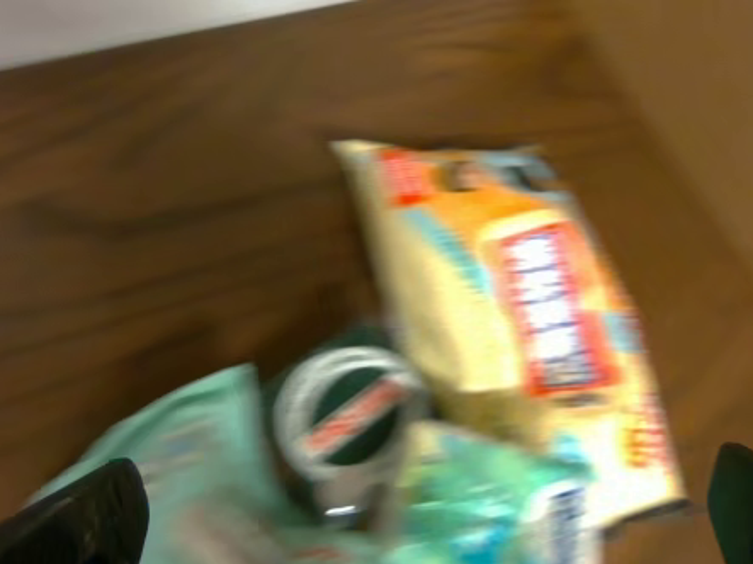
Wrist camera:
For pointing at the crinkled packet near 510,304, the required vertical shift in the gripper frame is down.
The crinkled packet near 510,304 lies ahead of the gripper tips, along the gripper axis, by 6.1 inches.
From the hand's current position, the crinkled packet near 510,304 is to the right.
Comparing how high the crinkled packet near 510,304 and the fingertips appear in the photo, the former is higher.
